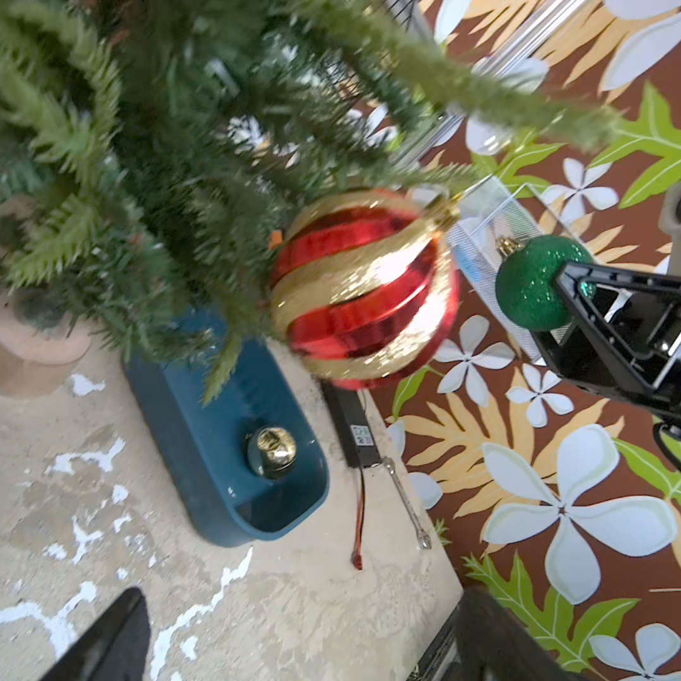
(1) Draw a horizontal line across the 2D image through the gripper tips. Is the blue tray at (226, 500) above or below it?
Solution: above
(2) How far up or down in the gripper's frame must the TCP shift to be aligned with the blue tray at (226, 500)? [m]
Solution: down: 0.156
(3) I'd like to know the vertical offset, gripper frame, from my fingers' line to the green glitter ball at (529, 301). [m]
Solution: up: 0.007
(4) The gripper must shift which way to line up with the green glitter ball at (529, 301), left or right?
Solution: right
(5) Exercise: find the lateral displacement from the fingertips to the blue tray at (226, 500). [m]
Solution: left: 0.065
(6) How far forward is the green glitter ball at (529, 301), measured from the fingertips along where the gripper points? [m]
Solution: 0.193
